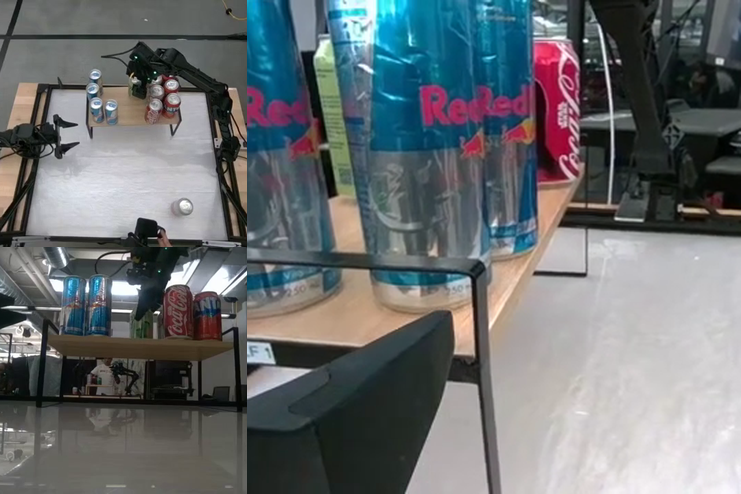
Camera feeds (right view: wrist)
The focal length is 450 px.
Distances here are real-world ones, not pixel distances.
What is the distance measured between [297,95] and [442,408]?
0.822 ft

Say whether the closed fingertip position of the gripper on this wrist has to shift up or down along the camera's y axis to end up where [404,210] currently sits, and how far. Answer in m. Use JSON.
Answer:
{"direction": "up", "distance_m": 0.033}

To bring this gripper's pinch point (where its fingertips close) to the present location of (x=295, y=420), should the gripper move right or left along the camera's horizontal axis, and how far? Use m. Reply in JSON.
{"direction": "left", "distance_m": 0.053}

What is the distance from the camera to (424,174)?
0.542 ft

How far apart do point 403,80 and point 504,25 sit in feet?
0.23

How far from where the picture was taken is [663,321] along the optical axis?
1.436 ft

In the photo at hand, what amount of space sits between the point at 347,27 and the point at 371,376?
0.12 meters

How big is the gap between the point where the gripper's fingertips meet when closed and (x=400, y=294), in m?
0.10

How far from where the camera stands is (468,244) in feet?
0.59

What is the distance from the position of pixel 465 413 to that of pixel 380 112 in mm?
251

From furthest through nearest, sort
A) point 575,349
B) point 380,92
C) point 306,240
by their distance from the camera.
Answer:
point 575,349 > point 306,240 > point 380,92

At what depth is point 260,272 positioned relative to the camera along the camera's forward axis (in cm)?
18.5

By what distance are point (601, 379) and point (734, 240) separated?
0.41 metres

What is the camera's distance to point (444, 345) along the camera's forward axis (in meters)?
0.10

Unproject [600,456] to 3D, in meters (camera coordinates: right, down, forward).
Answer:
(0.071, 0.141, 0.289)

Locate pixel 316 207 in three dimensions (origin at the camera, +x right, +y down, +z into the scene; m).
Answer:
(-0.070, -0.016, 0.193)

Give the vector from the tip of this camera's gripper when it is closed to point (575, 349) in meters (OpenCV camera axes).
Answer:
(0.049, 0.075, 0.301)

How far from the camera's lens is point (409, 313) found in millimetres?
184

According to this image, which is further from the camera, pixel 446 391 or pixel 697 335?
pixel 697 335

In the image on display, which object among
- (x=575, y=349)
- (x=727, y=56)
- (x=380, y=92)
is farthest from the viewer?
(x=727, y=56)

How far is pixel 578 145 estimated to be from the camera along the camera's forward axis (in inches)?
15.50

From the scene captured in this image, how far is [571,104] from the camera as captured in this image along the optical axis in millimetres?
368

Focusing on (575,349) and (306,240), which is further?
(575,349)

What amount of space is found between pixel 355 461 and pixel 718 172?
993 mm

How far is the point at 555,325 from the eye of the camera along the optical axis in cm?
45.1

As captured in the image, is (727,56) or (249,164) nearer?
(249,164)

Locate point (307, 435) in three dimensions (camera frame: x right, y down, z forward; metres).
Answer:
(-0.024, 0.024, 0.061)
